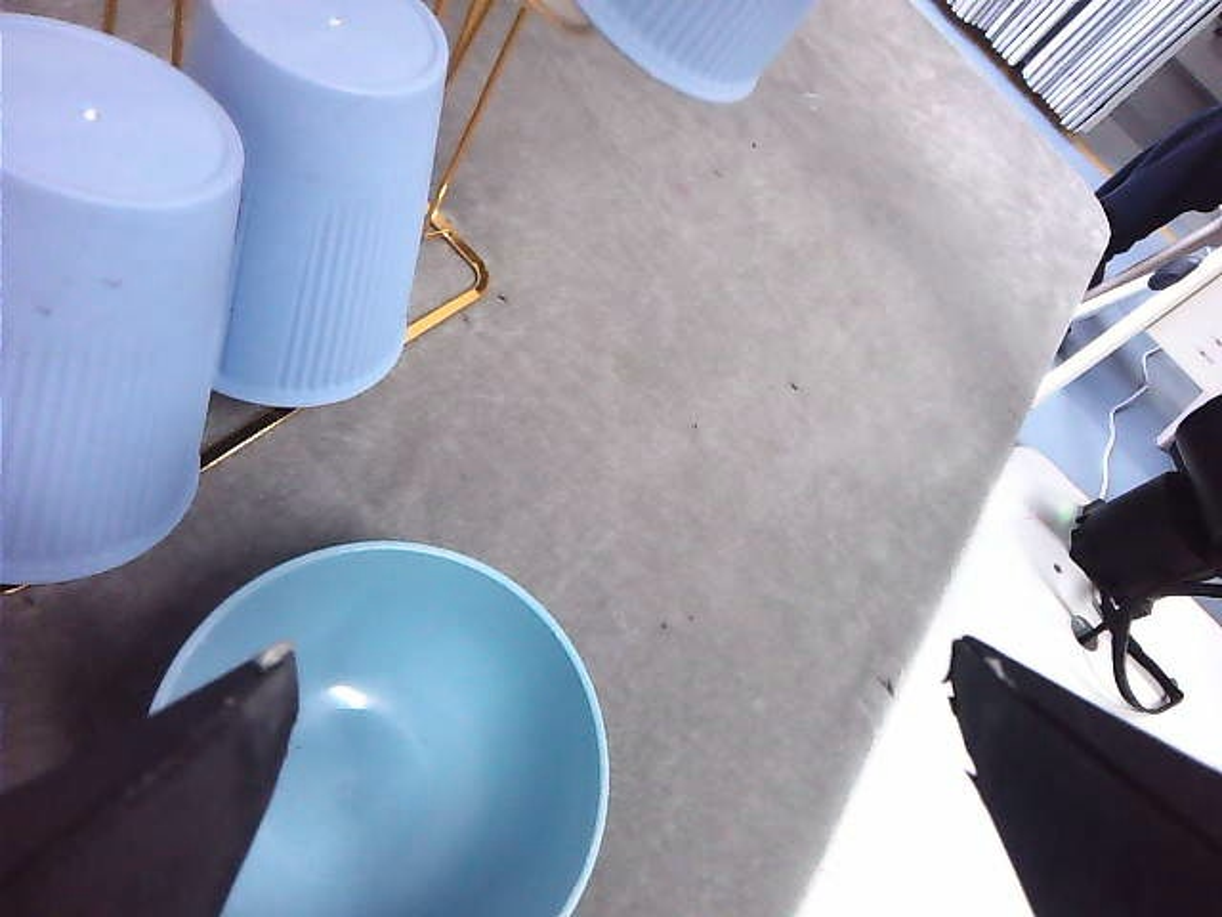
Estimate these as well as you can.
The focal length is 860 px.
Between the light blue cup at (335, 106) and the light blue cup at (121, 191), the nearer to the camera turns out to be the light blue cup at (121, 191).
